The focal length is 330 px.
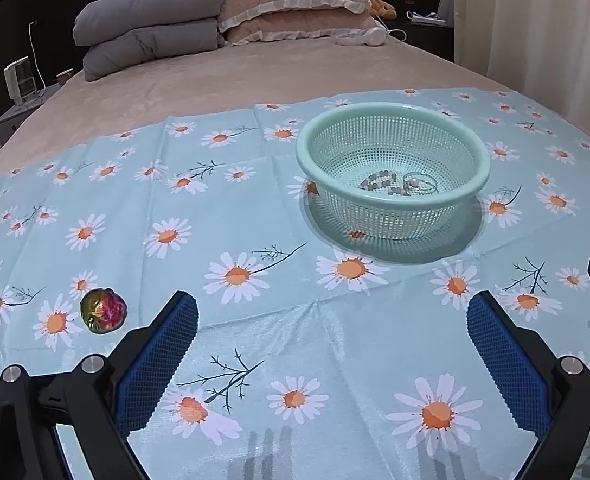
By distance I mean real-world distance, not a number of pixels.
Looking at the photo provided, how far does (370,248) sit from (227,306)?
0.483 feet

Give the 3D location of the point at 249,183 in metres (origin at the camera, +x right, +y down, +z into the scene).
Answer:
(-0.056, -0.068, 0.405)

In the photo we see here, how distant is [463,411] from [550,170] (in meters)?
0.402

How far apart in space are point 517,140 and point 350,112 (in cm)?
31.9

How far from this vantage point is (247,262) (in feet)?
1.038

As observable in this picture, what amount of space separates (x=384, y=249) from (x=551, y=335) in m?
0.185

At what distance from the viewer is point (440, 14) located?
1.510 metres

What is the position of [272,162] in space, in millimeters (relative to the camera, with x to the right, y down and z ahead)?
(-31, -102, 437)

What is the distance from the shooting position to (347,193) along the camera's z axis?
0.275 meters

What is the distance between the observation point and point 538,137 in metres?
0.467

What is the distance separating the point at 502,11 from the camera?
1028 millimetres

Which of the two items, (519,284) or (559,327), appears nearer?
(559,327)

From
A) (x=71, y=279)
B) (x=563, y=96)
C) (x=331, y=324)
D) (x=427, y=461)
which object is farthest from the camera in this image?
(x=563, y=96)

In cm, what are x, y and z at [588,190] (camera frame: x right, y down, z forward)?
(43.0, -5.9, 34.9)

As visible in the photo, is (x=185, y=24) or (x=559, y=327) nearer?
(x=559, y=327)

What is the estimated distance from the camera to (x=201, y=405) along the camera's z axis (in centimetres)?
21.7

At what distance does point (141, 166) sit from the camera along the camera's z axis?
1.511 feet

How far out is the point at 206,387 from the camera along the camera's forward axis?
0.229 m

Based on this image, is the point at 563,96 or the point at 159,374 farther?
the point at 563,96

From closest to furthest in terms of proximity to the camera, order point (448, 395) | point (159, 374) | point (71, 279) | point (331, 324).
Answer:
point (159, 374)
point (448, 395)
point (331, 324)
point (71, 279)

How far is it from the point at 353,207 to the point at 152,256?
8.24 inches

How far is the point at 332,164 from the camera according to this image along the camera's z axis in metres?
0.411

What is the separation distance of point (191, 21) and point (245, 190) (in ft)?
3.628
